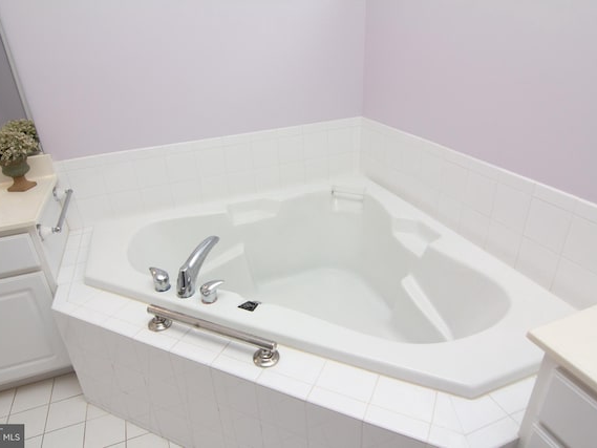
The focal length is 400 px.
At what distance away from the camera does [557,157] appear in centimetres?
123

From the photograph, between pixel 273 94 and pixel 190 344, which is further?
pixel 273 94

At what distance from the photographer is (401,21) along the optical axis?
179cm

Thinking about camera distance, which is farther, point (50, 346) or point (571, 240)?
point (50, 346)

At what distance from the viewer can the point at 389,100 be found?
6.50 feet

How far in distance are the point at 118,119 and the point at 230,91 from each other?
1.75ft

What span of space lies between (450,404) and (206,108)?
1593mm

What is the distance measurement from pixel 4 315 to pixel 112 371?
520mm

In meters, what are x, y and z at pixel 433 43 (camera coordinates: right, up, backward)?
(0.54, 0.73, -1.63)

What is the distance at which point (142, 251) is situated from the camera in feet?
5.91

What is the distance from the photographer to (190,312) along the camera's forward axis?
1.31 metres

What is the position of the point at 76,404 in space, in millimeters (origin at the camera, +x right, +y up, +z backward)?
(-930, -754, -1643)

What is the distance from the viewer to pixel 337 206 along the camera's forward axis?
7.15ft

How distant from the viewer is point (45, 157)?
1763 mm

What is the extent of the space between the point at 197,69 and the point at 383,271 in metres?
1.30

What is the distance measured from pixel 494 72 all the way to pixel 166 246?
5.04 feet

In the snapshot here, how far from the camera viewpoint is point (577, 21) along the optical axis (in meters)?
1.10

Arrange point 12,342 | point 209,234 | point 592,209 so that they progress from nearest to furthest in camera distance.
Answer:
1. point 592,209
2. point 12,342
3. point 209,234

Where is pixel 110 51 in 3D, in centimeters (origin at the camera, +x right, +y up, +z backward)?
(-81, 74, -169)

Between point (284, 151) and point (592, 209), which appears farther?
point (284, 151)

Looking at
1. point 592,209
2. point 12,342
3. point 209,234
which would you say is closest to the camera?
point 592,209

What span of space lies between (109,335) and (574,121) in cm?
156

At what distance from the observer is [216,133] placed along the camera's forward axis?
1983mm
